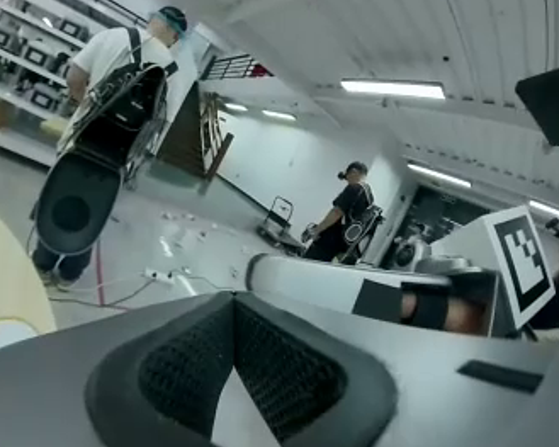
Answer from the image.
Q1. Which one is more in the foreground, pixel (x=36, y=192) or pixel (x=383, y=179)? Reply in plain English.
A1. I'd say pixel (x=36, y=192).

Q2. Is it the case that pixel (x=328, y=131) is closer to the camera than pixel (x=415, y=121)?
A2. no

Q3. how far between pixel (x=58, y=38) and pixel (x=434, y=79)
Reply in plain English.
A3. It comes to 4.20 m.

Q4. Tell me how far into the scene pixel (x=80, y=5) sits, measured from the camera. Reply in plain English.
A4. 1.63 m.

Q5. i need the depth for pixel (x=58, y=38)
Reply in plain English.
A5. 1.57 m, roughly.

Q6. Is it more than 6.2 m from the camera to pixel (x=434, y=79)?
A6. no

